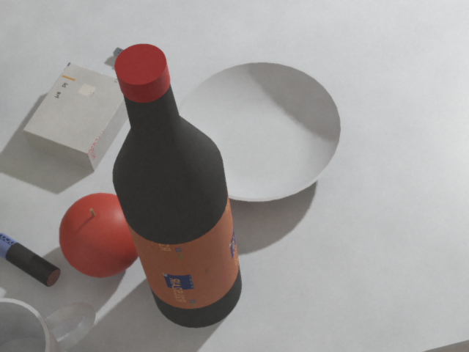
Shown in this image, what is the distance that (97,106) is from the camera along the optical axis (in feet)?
2.790

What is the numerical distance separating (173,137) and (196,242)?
0.099 m

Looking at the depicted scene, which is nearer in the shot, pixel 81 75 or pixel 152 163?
pixel 152 163

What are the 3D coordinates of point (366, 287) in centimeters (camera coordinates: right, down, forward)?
(11.0, 9.3, 76.8)

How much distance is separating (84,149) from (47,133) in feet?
0.137

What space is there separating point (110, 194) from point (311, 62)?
25.4cm

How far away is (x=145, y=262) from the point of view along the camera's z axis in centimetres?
68.3

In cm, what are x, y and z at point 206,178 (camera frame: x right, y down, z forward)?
(-1.8, 0.2, 60.0)

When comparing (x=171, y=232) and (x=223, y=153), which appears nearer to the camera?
(x=171, y=232)

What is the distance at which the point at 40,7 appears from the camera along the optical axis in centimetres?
96.1

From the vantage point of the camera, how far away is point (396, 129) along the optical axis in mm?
848

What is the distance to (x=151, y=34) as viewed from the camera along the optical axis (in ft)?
3.054

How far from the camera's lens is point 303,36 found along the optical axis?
915 millimetres

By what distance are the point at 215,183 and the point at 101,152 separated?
26.5cm

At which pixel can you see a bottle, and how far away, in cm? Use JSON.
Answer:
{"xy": [174, 198], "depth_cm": 59.3}

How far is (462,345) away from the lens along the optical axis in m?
0.740

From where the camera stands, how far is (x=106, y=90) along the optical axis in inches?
33.84
